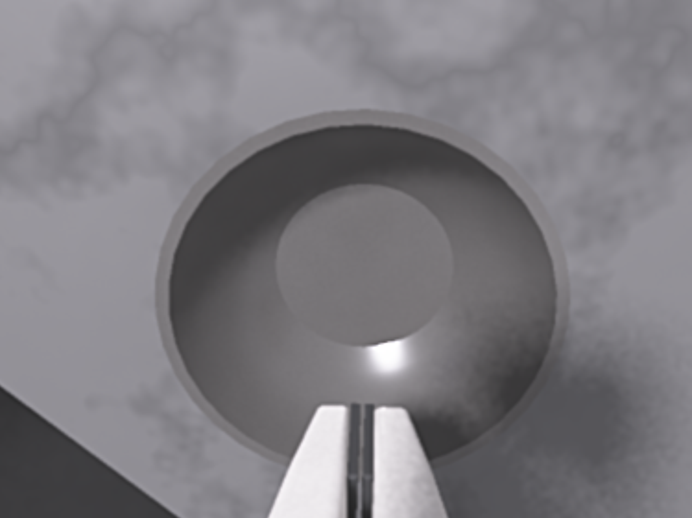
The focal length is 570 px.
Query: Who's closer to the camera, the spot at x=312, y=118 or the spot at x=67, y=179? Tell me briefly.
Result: It looks like the spot at x=312, y=118 is nearer.
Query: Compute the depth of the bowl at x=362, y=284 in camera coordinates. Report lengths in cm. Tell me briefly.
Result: The bowl at x=362, y=284 sits about 15.7 cm away.
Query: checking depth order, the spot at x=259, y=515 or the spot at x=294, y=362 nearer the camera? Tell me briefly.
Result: That would be the spot at x=294, y=362.
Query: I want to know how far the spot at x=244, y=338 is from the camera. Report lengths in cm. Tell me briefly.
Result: The spot at x=244, y=338 sits about 15.4 cm away.
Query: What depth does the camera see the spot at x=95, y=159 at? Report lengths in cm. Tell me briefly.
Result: Approximately 15.1 cm.
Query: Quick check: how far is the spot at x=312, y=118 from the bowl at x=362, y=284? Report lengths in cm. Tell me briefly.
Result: It comes to 5.7 cm.
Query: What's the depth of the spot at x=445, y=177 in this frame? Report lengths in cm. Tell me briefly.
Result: I'd estimate 13.6 cm.
